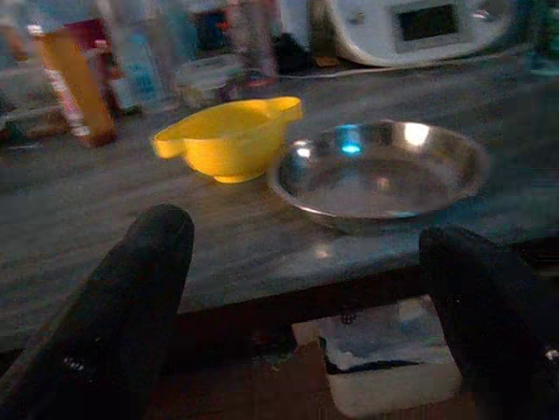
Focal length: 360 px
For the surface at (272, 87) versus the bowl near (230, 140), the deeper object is the surface at (272, 87).
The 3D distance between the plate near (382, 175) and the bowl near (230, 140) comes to 126 millimeters.
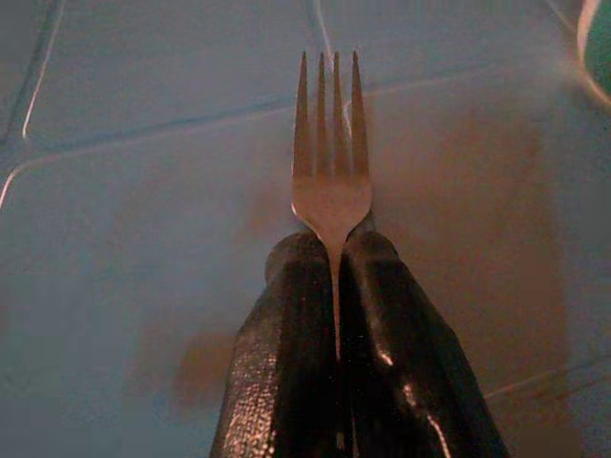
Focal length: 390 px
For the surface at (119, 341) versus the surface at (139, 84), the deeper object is the surface at (139, 84).
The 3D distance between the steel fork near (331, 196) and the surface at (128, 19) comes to 108 millimeters.
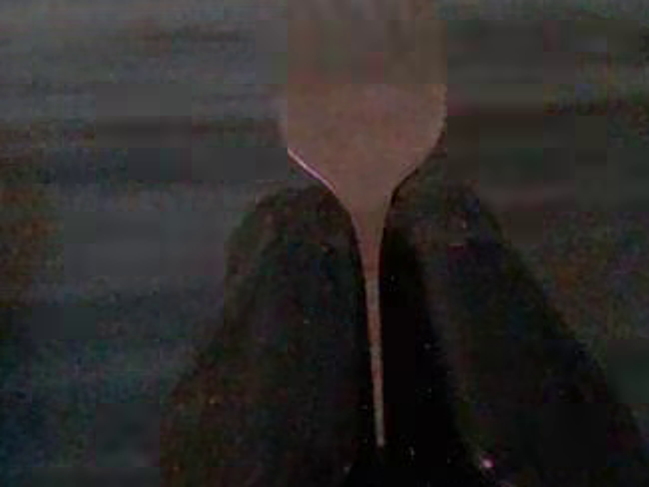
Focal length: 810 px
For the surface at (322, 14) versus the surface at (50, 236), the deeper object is the surface at (50, 236).
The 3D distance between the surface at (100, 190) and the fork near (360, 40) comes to 131 millimeters.
